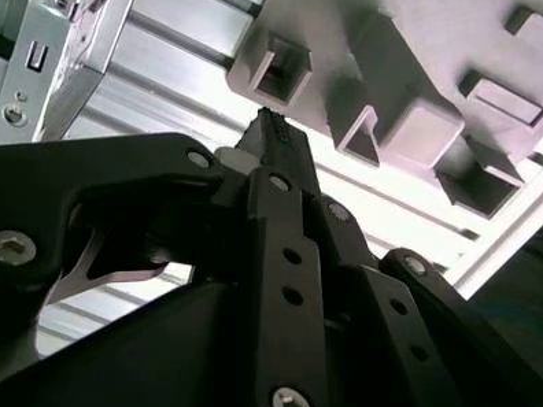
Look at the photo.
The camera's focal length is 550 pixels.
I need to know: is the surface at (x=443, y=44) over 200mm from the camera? yes
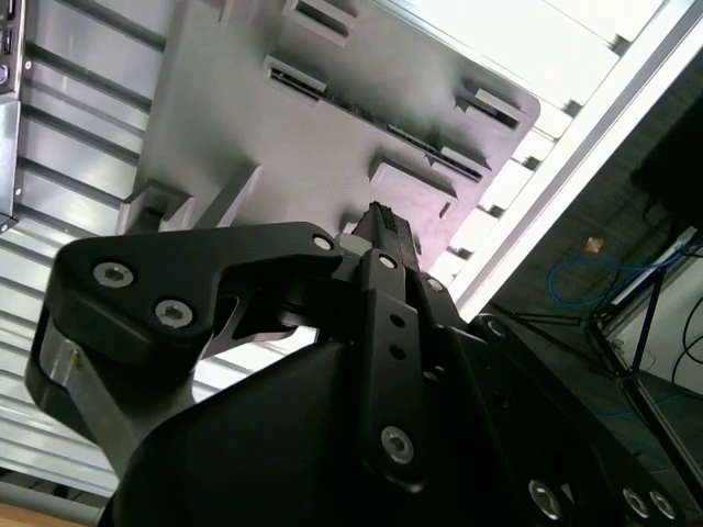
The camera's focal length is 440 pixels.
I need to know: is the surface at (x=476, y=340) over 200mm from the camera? no
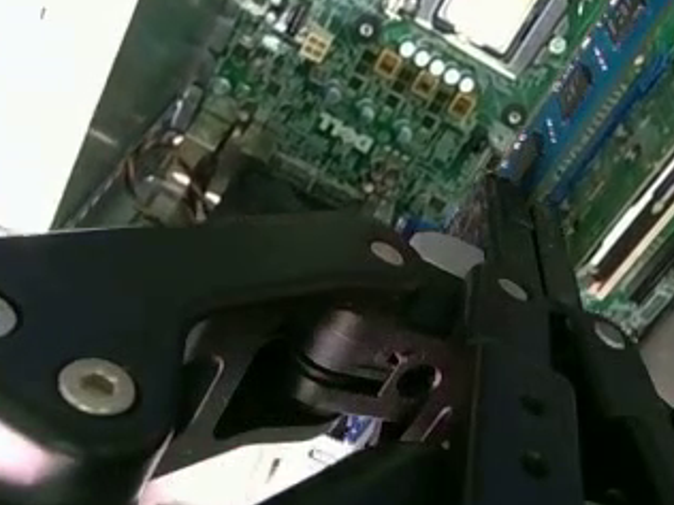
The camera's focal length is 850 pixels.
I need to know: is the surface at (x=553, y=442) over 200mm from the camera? no
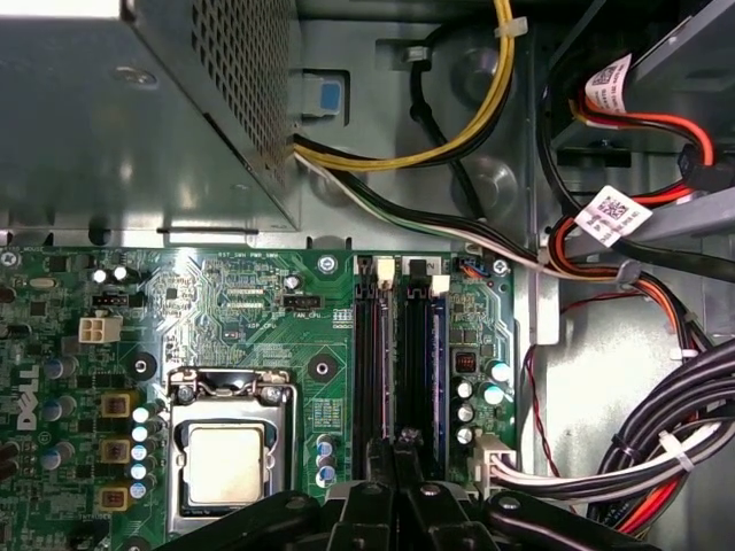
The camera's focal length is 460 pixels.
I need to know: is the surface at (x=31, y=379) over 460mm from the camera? no
